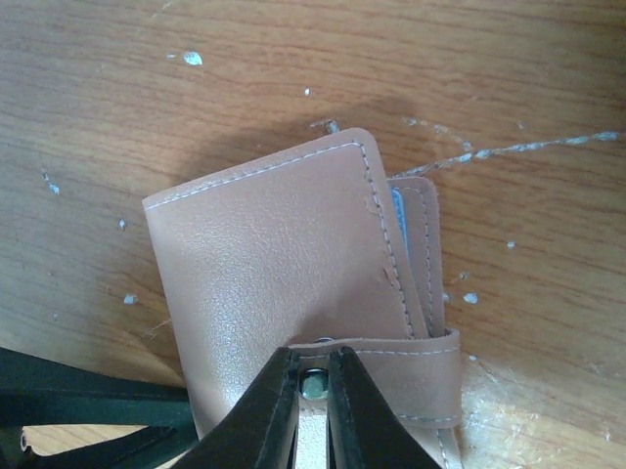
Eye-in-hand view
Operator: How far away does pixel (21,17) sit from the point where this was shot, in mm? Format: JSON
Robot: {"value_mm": 131}
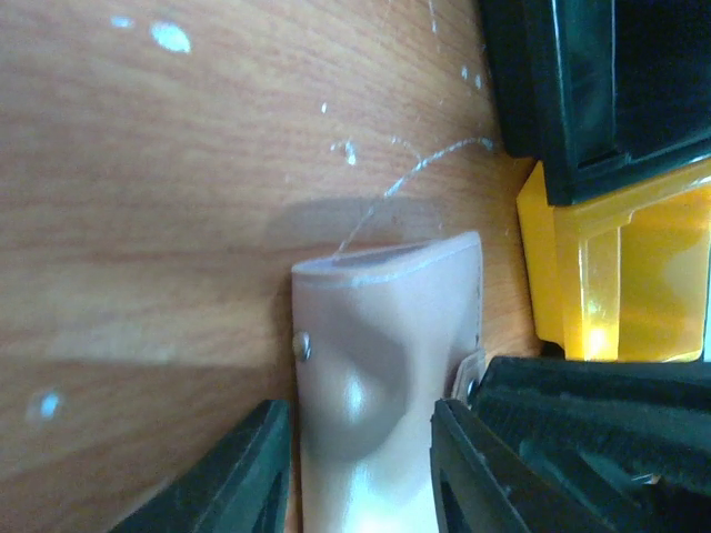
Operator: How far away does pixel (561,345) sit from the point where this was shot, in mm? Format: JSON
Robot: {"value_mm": 239}
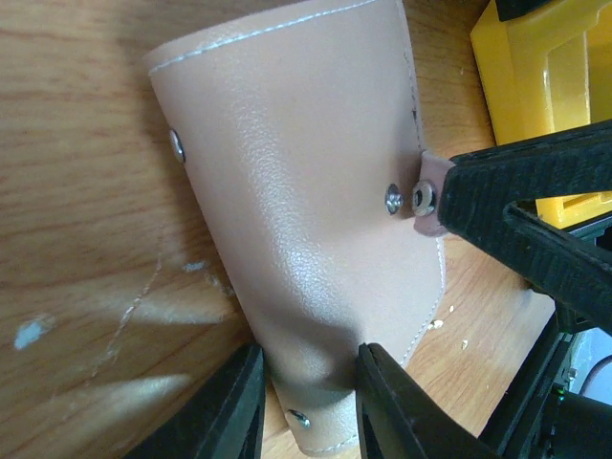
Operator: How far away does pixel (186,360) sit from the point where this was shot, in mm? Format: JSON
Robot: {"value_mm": 85}
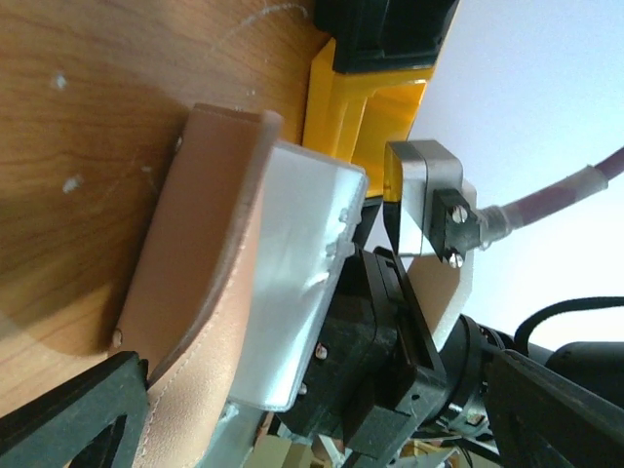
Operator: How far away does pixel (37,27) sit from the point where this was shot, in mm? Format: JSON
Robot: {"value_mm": 80}
